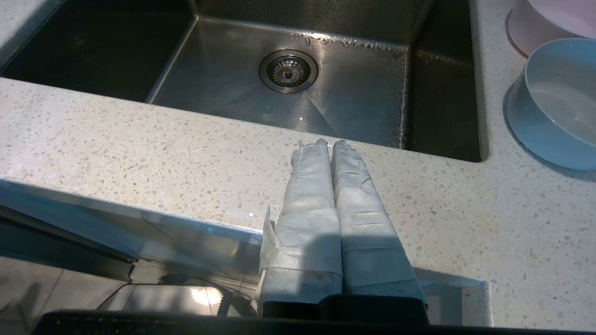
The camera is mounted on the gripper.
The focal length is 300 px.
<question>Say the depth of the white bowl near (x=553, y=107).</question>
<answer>Estimated at 28.0 centimetres.</answer>
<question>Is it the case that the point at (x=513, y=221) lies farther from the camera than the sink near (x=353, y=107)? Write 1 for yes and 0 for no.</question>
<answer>0</answer>
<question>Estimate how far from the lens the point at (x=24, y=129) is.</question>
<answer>Somewhere near 27.1 centimetres.</answer>
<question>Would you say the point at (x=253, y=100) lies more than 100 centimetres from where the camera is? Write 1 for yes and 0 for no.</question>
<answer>0</answer>
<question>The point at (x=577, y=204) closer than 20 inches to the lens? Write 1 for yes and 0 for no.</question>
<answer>1</answer>
